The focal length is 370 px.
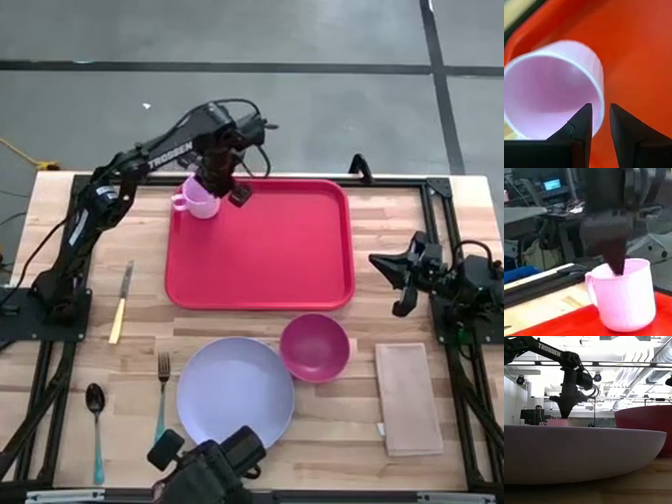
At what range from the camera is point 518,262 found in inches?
143.21

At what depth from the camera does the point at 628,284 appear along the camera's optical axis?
515 millimetres

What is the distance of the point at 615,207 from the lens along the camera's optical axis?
446mm

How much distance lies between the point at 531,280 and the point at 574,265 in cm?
11.7

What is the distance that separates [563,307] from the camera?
0.713 metres

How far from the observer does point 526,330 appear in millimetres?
569

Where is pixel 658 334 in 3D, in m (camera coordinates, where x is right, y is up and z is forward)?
(0.099, -0.117, 0.519)

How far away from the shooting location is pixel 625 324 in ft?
1.733

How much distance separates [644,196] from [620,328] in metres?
0.196

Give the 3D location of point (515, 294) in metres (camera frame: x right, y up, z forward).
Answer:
(-0.165, -0.098, 0.818)

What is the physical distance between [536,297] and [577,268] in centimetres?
15.5

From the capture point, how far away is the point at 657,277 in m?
3.575

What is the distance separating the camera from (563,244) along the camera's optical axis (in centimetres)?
333.5

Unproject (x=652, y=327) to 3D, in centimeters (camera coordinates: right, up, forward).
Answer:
(9.4, -11.3, 54.6)

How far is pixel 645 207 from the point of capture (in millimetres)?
460
